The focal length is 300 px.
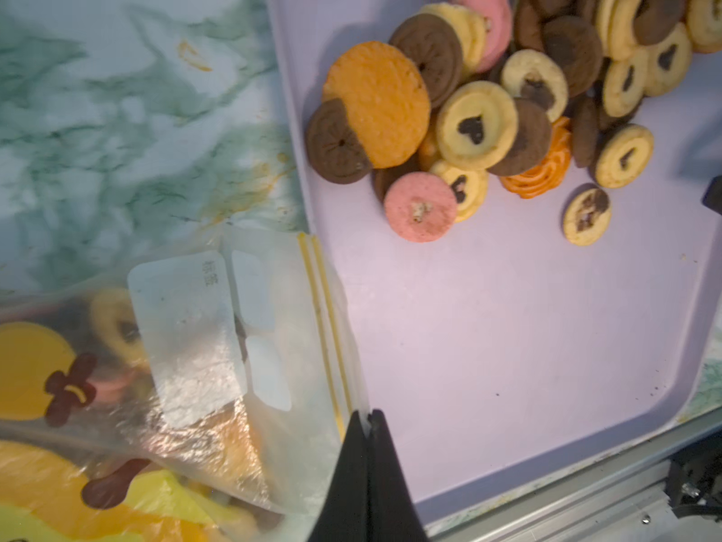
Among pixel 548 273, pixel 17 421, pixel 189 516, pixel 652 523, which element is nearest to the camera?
pixel 17 421

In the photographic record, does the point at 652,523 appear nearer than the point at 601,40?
No

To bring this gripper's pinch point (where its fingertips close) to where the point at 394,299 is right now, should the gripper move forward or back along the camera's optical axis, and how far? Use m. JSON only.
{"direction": "forward", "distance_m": 0.070}

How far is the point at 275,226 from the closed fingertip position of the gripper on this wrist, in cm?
8.6

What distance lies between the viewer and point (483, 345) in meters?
0.194

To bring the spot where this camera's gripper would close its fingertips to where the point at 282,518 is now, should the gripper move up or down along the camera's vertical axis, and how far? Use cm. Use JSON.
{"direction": "down", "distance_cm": 6.6}

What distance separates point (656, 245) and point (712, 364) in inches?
6.08

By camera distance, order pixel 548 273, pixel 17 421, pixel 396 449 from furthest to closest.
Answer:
pixel 396 449 → pixel 548 273 → pixel 17 421

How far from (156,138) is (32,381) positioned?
0.092 metres

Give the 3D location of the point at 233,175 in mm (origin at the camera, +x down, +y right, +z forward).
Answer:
(-39, -55, 128)

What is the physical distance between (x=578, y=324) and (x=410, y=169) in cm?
16.4

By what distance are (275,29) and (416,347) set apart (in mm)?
160

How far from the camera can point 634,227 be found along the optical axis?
190 millimetres

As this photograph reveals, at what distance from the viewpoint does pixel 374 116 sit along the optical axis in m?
0.120

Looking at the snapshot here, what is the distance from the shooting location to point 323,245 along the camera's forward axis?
0.480 ft

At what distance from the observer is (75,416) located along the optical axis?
4.52 inches

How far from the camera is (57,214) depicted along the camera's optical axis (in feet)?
0.388

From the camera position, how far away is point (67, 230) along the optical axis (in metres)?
0.121

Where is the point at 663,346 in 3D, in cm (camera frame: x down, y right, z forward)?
(5.4, 23.4, 23.7)

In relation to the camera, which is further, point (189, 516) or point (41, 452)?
point (189, 516)

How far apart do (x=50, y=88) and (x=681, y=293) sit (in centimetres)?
37.2

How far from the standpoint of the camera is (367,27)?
0.392 feet

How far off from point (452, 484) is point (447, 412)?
6.7cm

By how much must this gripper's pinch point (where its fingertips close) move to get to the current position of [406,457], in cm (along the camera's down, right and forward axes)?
(7.2, 3.1, 11.4)

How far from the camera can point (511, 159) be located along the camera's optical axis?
131 mm

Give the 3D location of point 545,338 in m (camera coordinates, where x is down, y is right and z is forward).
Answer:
(0.042, 0.123, 0.205)
